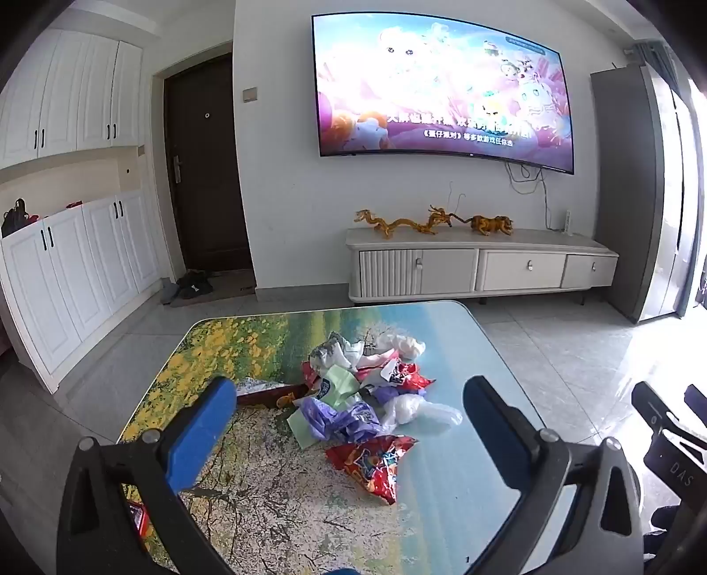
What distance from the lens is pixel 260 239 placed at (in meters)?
1.51

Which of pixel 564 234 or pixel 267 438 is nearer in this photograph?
pixel 267 438

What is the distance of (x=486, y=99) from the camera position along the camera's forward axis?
1014 mm

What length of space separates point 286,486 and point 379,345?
25.7 centimetres

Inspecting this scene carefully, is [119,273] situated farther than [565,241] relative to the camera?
Yes

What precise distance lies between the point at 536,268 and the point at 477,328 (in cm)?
111.7

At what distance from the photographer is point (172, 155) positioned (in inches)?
69.85

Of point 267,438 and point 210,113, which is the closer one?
point 267,438

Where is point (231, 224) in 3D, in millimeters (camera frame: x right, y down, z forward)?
(-986, -614, 2057)

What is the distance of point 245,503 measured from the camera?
0.20m

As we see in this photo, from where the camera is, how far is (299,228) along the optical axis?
146.1cm

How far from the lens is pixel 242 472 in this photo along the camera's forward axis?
0.781 ft

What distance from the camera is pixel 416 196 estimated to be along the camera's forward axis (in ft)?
4.38

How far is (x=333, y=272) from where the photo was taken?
5.164 feet

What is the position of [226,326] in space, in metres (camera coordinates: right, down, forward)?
(-0.256, 0.060, 0.523)

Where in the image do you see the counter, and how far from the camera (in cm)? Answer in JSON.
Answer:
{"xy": [446, 509], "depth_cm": 18.8}

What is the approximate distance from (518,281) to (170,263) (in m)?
2.61

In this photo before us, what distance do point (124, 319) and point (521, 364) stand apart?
2.52 meters

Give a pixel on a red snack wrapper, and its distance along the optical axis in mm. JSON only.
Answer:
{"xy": [376, 460], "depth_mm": 203}
